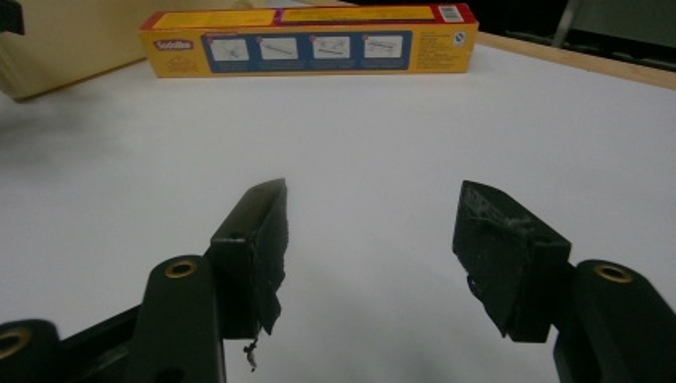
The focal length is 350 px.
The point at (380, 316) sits 18.0 cm from the camera.
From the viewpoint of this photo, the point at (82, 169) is 27.3 cm away.
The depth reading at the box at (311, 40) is 34.1 cm.
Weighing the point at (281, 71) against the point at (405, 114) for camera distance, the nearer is the point at (405, 114).
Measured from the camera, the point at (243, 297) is 7.4 cm away.
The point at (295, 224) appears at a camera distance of 22.8 cm.
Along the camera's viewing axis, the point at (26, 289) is 19.8 cm out.
